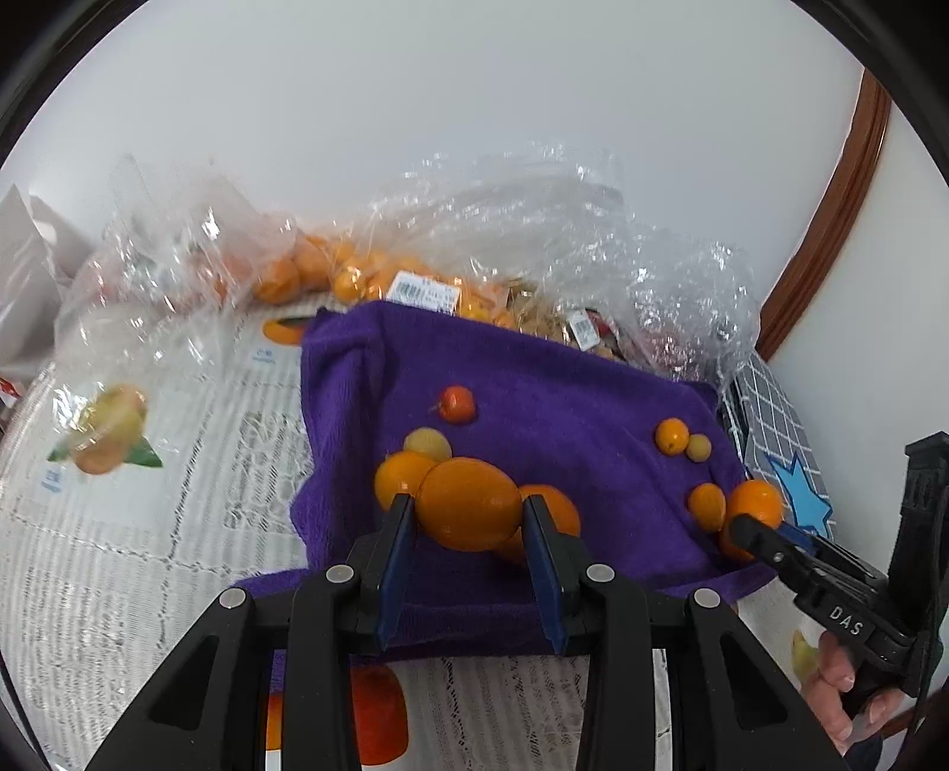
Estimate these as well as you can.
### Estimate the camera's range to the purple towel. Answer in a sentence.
The distance between the lens and the purple towel is 28.4 centimeters.

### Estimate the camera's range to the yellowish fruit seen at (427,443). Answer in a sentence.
The distance between the lens and the yellowish fruit seen at (427,443) is 18.0 centimeters.

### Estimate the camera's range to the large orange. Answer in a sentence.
The distance between the lens and the large orange is 11.0 centimeters.

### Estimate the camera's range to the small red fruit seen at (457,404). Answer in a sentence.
The distance between the lens and the small red fruit seen at (457,404) is 21.6 centimeters.

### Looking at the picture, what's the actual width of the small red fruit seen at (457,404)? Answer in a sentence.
The physical width of the small red fruit seen at (457,404) comes out to 2.3 centimeters.

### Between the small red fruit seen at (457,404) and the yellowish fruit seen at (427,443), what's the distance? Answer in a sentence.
Measured point to point, the small red fruit seen at (457,404) and the yellowish fruit seen at (427,443) are 4.3 centimeters apart.

